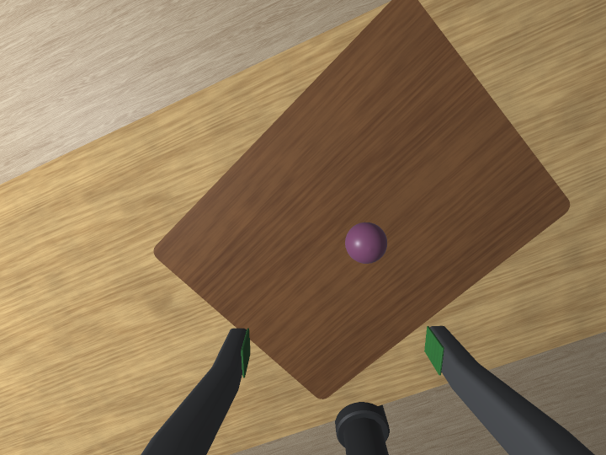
Compute the depth of the ball located at (366, 243) in camera coordinates. Answer in a sentence.
=> I'd estimate 41 cm.
Under 57 cm from the camera, point (399, 69)?
=> yes
Please tell me the depth of point (471, 150) as seen from the camera. Tell me briefly.
=> Roughly 43 cm from the viewpoint.
Which is closer: point (528, 34), point (12, 154)? Answer in a sentence.
=> Point (528, 34) is in front.
What's the as-the-crow-flies distance from the ball located at (366, 243) to point (471, 150)? Tell me briefly.
=> Best guess: 19 cm.
From where the camera is, is point (66, 179) the more distant one compared to point (225, 2)?
=> no
How much distance lies between point (66, 179) and point (12, 154), point to point? Answer in a sentence.
=> My estimate is 93 cm.
